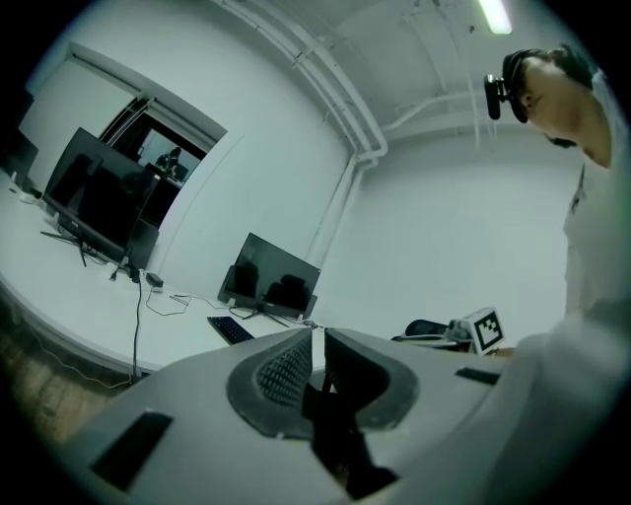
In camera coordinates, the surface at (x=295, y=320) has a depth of 116.3 cm.
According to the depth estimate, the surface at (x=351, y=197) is 170.4 cm from the camera.
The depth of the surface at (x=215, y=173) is 79.1 cm.
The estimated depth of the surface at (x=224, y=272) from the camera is 90.0 cm.
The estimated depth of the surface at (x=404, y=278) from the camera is 112.1 cm.
